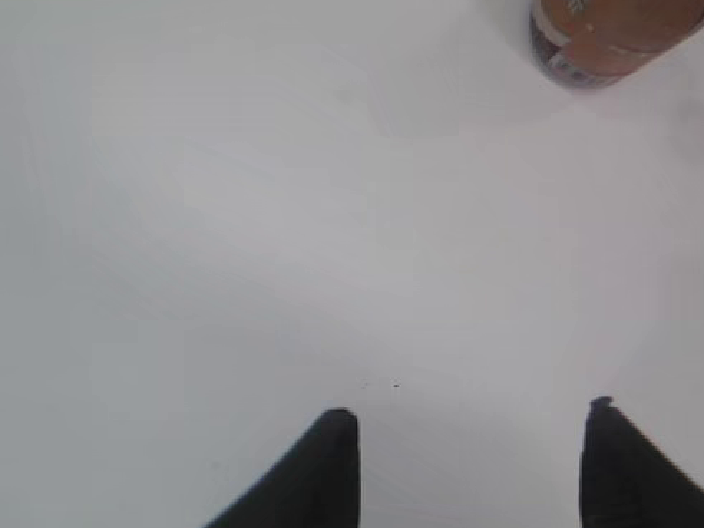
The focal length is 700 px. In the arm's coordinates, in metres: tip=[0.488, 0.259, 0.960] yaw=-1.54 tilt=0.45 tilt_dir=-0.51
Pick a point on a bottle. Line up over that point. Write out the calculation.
Bottle: pixel (610, 10)
Spot straight below the gripper: (362, 352)
Error right in the image ~ 0.080 m
Error up in the image ~ 0.127 m
Image right, in the arm's axes = (cos(yaw), sin(yaw)) = (cos(-1.54), sin(-1.54)) = (0.031, -1.000)
Image up, in the arm's axes = (-sin(yaw), cos(yaw)) = (1.000, 0.031)
Move = error right * image right + error up * image up = 0.080 * (0.031, -1.000) + 0.127 * (1.000, 0.031) = (0.129, -0.076) m
Target = tip + move = (0.488, 0.259) + (0.129, -0.076) = (0.617, 0.183) m
Distance to move = sqrt(0.129**2 + (-0.076)**2) = 0.150 m
Lined up already (within 0.02 m)? 0.150 >= 0.02, so no
